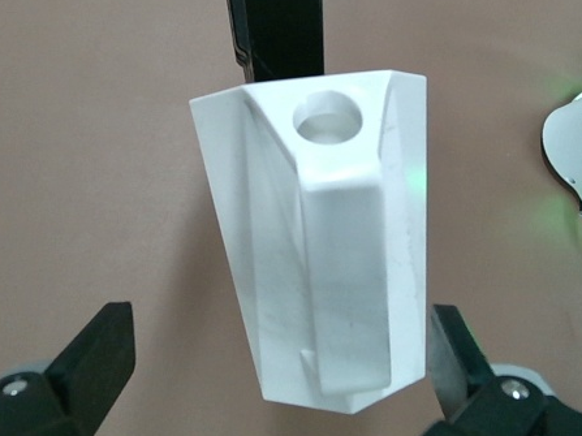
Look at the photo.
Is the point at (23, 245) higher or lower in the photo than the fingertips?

higher

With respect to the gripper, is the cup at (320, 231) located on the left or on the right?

right

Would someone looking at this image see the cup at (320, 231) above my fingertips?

yes

